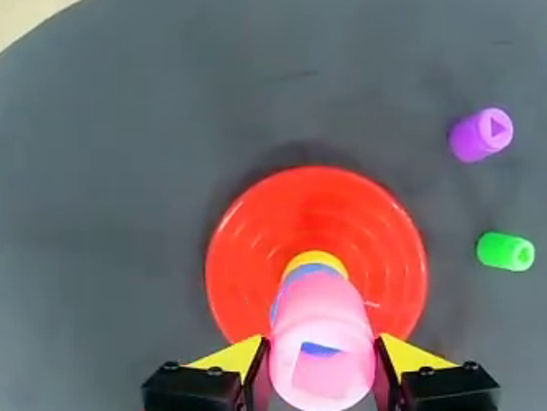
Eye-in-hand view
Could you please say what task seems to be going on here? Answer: The gripper seems to be stacking colourful pieces on top of one another.
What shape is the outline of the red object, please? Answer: Round, like a circle.
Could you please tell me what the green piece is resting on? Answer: The green piece is resting on the dark grey surface.
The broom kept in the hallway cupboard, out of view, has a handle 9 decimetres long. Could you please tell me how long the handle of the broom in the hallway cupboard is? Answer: The broom's handle is 9 decimetres long.
Compare the depth of the spot at (393, 221) and the spot at (128, 362); which is closer to the camera? Return JSON. Answer: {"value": "spot at (393, 221)"}
Are the camera and the pink cylinder at pixel (322, 344) more than 6.4 centimetres apart? Return JSON. Answer: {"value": true}
Compare the depth of the spot at (61, 277) and the spot at (286, 327); which is closer to the camera? Return JSON. Answer: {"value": "spot at (286, 327)"}
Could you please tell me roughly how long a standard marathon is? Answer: A standard marathon is about 42.2 kilometres long.
